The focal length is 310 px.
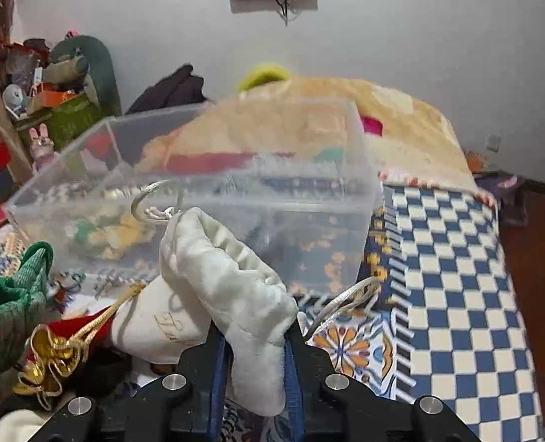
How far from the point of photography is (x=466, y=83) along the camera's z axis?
127.1 cm

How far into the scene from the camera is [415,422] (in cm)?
6.1

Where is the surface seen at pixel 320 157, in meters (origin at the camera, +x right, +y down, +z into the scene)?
(0.046, -0.061, 0.288)

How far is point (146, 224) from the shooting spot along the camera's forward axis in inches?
6.30

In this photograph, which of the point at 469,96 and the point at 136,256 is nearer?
the point at 136,256

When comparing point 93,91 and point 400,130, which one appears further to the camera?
point 93,91

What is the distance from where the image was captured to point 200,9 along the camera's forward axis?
4.204ft

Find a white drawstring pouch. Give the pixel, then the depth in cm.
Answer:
(220, 278), 9.6 cm

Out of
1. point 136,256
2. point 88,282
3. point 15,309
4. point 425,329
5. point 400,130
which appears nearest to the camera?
point 15,309

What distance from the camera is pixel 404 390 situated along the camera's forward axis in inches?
5.24

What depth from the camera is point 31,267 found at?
0.160m

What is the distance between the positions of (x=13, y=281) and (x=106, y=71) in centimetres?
173.3

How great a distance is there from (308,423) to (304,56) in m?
1.593

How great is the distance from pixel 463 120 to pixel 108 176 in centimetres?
173.0

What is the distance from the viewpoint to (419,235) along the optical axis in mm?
221

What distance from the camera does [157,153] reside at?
30.7 centimetres

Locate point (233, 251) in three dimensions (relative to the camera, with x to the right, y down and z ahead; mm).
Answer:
(-15, 12, 119)

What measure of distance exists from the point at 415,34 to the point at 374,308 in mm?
1552
